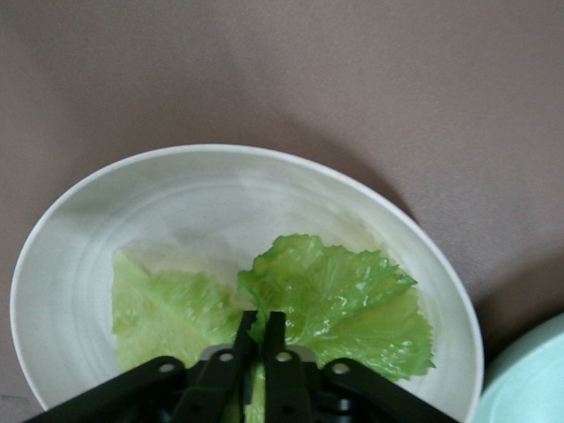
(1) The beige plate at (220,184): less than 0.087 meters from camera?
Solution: no
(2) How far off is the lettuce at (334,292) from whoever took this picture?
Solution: The lettuce at (334,292) appears at a camera distance of 0.154 meters.
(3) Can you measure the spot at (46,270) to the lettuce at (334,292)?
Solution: The lettuce at (334,292) lies at a distance from the spot at (46,270) of about 0.137 meters.
